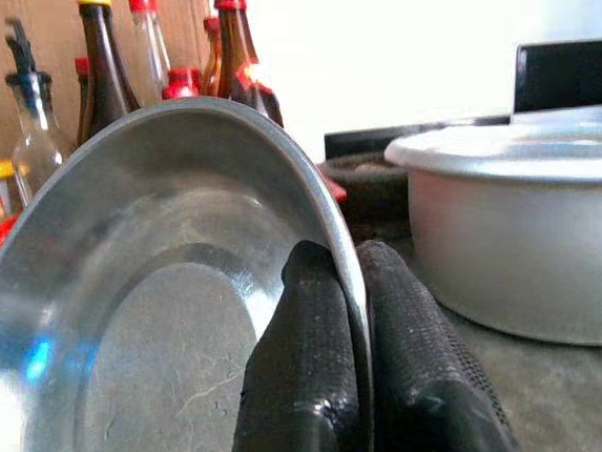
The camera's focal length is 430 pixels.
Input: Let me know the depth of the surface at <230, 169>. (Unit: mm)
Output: 144 mm
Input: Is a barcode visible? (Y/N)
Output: N
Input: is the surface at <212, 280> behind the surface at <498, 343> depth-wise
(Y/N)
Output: N
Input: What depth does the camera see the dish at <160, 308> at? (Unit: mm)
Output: 158 mm
